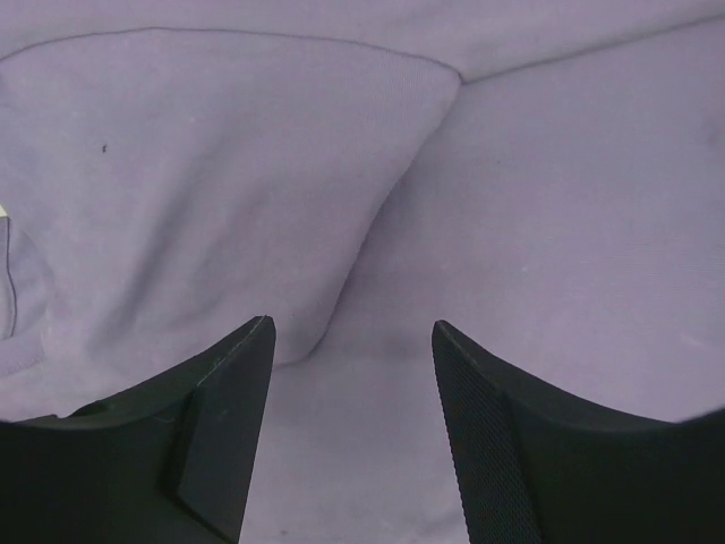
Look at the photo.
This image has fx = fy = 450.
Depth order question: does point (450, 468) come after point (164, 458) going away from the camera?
Yep
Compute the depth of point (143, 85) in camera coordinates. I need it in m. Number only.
0.186
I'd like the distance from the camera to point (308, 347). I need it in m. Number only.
0.198
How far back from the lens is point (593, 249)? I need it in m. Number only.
0.172
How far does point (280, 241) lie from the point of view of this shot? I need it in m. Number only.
0.189
